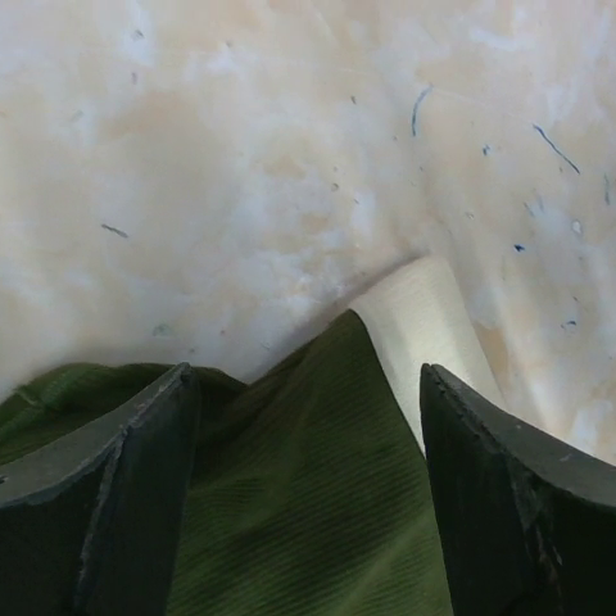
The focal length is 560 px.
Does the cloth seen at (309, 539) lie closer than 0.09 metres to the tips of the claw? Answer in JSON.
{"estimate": true}
